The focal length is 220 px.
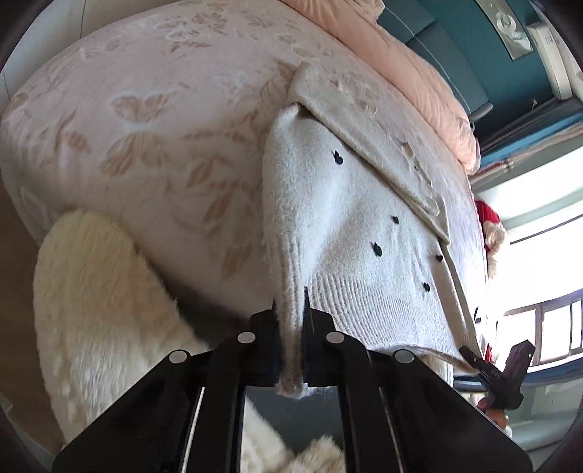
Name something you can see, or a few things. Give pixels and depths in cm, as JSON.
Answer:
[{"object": "peach quilt", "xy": [412, 62], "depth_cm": 78.4}]

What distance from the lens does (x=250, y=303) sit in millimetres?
194

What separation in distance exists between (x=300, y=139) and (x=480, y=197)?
243.0 cm

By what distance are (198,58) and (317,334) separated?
383 millimetres

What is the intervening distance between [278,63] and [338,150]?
25.4cm

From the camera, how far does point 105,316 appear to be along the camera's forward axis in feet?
0.376

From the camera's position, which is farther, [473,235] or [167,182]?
[473,235]

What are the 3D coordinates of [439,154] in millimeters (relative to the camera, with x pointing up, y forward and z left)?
(418, 900, -752)

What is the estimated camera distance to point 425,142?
2.510 feet

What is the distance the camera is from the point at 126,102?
170 millimetres

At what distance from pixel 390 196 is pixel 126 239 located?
0.363m

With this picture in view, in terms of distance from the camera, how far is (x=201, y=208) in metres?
0.200

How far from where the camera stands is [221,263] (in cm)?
19.4

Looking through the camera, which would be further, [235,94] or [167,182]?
[235,94]

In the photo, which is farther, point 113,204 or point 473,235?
point 473,235

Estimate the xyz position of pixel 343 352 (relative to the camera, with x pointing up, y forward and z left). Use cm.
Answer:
(-3.8, 6.6, -1.7)

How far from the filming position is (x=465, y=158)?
122.5 cm

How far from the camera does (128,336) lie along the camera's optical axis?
0.121 metres
